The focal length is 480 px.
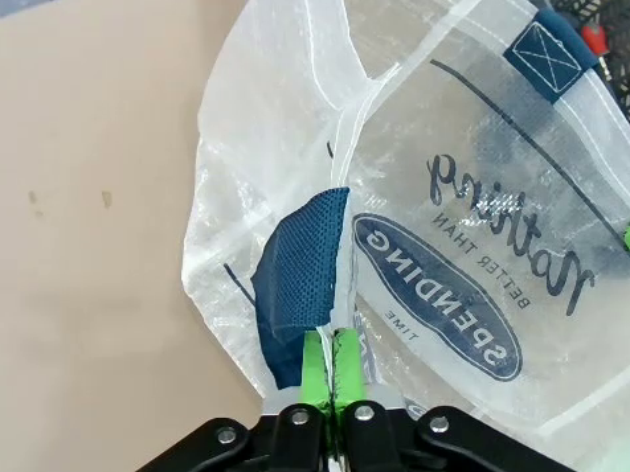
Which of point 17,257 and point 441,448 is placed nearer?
point 441,448

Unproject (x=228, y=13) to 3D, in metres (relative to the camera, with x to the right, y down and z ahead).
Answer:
(-0.078, -0.191, 0.381)

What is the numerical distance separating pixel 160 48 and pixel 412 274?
28.2 centimetres

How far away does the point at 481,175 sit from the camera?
19.5 centimetres

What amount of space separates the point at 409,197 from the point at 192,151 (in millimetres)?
204

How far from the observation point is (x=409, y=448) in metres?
0.10

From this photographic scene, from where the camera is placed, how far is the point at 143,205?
34.2cm

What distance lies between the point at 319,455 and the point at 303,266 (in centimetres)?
6.3

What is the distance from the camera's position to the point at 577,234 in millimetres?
187

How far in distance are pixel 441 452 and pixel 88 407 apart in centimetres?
29.6

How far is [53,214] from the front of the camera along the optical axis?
1.064 ft

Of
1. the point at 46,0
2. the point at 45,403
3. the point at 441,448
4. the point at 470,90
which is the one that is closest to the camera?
the point at 441,448

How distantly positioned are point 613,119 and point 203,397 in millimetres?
306

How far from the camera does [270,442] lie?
4.00 inches

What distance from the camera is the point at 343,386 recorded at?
121 mm

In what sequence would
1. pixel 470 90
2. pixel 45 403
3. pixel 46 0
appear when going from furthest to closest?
pixel 46 0, pixel 45 403, pixel 470 90

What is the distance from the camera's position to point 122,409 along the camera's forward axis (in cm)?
31.1

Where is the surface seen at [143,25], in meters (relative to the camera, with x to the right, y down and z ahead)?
(-0.147, -0.176, 0.362)

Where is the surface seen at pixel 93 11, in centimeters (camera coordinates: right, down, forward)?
(-19.4, -19.2, 35.3)

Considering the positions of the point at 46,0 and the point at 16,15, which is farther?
the point at 46,0

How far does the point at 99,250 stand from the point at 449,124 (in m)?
0.26

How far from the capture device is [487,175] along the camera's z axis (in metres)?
0.19

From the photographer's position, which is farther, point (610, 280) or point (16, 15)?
point (16, 15)
